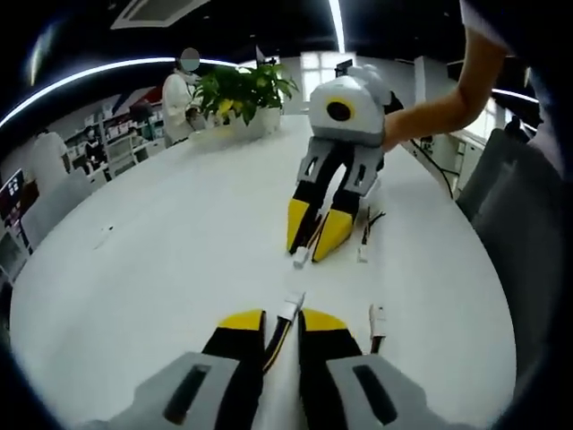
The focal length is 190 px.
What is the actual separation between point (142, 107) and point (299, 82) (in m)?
3.899

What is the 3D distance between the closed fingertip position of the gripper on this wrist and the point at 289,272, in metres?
0.037

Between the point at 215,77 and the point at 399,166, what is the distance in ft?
2.082

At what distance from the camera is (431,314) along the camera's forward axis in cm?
10.3

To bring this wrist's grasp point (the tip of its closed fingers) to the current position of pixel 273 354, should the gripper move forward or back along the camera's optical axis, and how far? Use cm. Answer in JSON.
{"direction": "back", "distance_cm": 2.3}

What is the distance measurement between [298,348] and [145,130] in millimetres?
4565

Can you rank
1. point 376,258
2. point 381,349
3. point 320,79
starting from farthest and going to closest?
1. point 320,79
2. point 376,258
3. point 381,349

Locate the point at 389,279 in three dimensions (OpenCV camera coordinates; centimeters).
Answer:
(9.0, 5.1, 14.1)

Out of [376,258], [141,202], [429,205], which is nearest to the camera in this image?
[376,258]

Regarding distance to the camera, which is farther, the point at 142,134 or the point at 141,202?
the point at 142,134

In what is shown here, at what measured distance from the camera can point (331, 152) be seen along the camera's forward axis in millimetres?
192

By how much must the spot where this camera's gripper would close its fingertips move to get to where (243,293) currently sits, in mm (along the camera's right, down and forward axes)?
(-32, 9, 20)

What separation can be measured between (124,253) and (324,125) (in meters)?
0.298

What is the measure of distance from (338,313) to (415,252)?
0.360 ft

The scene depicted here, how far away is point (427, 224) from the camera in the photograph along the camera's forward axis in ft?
0.638

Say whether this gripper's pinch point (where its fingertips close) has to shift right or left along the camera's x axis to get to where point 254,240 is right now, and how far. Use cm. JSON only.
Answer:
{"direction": "left", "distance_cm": 3.0}

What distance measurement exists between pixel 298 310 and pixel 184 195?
289 mm

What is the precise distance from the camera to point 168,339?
0.105 m

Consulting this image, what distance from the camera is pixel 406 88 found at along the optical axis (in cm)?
310.3

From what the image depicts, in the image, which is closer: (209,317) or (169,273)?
(209,317)

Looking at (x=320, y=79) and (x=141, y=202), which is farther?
(x=320, y=79)

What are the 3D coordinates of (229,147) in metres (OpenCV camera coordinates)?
(-0.194, -0.256, 0.600)

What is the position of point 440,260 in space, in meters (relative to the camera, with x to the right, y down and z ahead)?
(0.164, 0.041, 0.145)

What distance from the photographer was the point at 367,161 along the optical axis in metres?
0.176

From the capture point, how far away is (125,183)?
1.557ft

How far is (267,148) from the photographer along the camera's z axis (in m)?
0.521

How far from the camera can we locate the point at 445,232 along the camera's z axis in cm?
17.7
